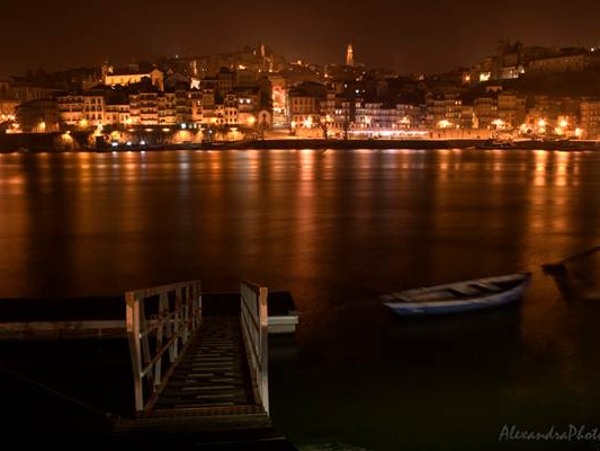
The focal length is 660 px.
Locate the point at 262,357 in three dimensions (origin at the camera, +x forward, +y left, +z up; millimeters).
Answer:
(5321, 301, -1072)

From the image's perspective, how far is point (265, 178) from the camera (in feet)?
164

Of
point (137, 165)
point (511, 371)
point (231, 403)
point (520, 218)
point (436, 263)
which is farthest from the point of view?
point (137, 165)

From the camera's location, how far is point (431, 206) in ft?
109

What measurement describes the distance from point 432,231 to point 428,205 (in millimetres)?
9203

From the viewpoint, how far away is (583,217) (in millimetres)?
29332

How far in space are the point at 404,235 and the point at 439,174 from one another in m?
32.3

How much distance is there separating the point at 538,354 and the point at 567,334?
1.33 meters

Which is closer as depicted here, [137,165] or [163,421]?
[163,421]

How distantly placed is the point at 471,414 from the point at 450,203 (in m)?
27.4

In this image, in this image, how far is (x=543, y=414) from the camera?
26.7ft

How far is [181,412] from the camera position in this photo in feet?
16.3

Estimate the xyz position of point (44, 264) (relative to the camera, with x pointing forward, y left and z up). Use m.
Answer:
(18.20, 7.05, -1.07)

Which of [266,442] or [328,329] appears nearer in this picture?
[266,442]

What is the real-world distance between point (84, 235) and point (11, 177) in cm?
3230

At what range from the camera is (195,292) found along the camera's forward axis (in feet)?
33.6

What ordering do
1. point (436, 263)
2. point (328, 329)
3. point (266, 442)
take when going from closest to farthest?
1. point (266, 442)
2. point (328, 329)
3. point (436, 263)

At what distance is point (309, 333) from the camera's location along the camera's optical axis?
11343 mm

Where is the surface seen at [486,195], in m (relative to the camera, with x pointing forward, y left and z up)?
(38.41, -10.99, 1.75)

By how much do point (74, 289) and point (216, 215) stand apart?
48.2 feet

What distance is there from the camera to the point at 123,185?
44.5 metres

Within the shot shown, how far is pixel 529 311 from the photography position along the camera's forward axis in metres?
12.7

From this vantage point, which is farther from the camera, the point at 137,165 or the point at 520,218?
the point at 137,165
